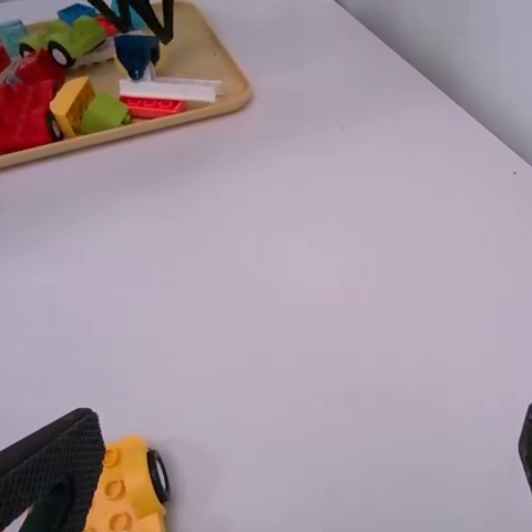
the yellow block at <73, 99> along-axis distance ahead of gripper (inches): 14
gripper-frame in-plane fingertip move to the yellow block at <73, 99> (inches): 9 to the left; 2 up
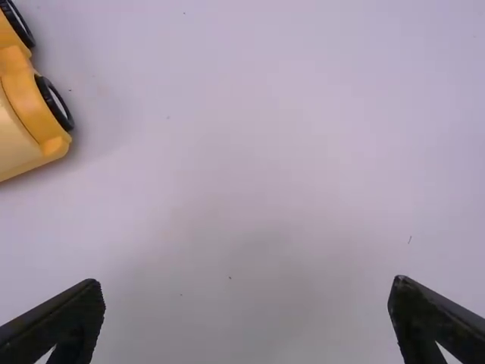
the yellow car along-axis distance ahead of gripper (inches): 2
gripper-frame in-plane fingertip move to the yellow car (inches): 4 to the left; 2 up
